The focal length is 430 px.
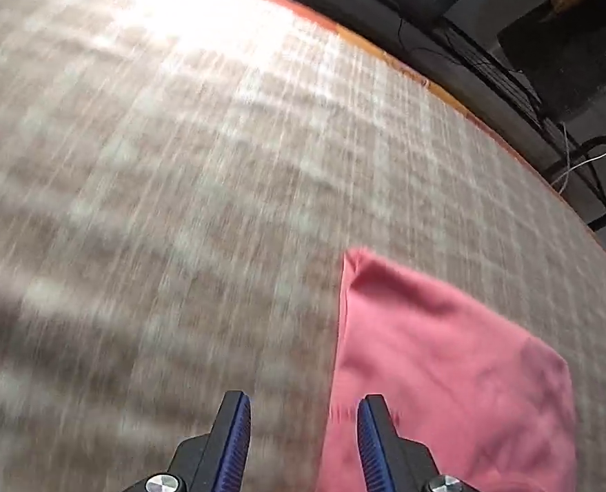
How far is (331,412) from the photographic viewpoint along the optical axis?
0.473 ft

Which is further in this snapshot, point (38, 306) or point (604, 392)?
point (604, 392)

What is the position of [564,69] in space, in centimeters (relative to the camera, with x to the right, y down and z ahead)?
(51.4, -37.1, 68.3)

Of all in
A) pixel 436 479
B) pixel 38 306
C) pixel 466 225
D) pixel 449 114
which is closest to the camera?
pixel 436 479

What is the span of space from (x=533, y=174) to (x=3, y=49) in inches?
18.41

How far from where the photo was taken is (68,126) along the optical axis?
0.148m

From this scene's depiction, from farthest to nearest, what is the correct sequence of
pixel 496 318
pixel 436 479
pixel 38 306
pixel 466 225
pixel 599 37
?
1. pixel 599 37
2. pixel 466 225
3. pixel 496 318
4. pixel 38 306
5. pixel 436 479

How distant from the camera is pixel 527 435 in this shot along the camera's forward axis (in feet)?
0.595

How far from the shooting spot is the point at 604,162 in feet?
3.920

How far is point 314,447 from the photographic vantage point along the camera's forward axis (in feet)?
0.442

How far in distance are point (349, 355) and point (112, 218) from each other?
0.335 feet

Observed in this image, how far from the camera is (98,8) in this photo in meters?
0.194

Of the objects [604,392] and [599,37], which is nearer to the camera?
[604,392]

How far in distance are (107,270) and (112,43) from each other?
129mm

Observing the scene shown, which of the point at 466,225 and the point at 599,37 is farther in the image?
the point at 599,37

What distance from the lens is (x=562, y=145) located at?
1.008 m

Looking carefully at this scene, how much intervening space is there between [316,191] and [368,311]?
62 millimetres

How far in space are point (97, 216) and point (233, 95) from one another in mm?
101

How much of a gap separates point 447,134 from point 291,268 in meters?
0.215

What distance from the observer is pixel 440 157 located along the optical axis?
0.289m

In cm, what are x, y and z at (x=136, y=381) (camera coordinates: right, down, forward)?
(-5.0, 4.0, 11.7)

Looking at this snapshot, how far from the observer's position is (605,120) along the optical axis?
1259 mm

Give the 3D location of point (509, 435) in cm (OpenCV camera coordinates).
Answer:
(10.2, 8.9, 17.5)
